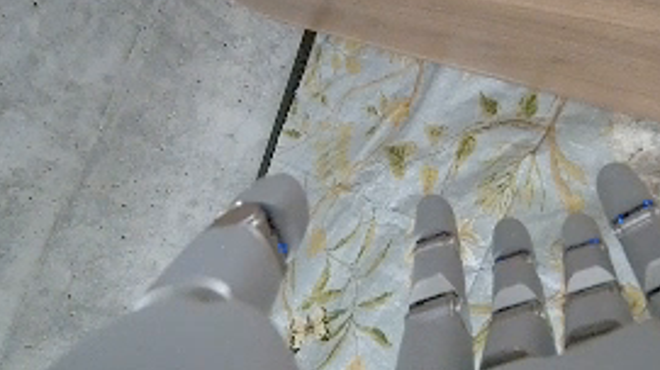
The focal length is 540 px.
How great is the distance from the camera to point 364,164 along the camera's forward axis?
0.73 metres

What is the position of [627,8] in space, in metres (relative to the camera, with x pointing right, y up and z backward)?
(0.203, 0.111, -0.346)

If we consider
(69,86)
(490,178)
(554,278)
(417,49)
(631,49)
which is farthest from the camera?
(69,86)

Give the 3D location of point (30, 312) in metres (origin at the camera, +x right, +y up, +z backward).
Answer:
(-0.412, -0.171, -0.851)

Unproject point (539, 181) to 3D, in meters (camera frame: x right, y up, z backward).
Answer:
(0.220, 0.004, -0.535)

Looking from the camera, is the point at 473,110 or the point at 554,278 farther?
the point at 473,110

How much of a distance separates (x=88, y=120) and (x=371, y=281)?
45.7 centimetres

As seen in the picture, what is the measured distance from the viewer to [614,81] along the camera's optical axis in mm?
456

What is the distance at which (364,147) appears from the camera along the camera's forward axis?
739mm

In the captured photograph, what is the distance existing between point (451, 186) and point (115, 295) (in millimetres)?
585

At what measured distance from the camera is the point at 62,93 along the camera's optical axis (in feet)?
2.65

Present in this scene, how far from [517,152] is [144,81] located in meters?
0.56

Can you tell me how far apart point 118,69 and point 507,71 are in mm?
551

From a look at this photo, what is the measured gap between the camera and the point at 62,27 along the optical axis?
78.9cm

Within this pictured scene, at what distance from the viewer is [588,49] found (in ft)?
1.41

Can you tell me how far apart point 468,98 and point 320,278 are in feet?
0.95

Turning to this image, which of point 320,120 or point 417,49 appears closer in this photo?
point 417,49

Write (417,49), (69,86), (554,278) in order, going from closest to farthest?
(554,278) < (417,49) < (69,86)

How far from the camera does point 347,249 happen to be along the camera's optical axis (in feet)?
2.30

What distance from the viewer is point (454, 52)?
2.001 ft

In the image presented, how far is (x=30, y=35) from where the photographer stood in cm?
77.0

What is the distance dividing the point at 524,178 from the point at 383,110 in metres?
0.24
